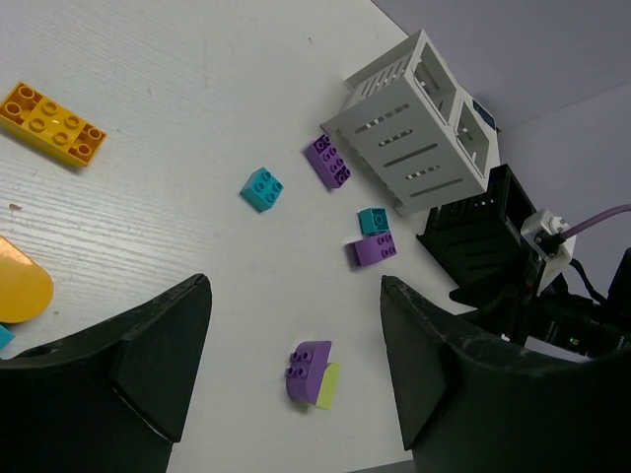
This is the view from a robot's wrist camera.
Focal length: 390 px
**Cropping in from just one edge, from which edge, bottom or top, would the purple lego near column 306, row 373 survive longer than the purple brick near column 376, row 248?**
top

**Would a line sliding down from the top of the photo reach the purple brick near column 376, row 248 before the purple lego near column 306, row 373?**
yes

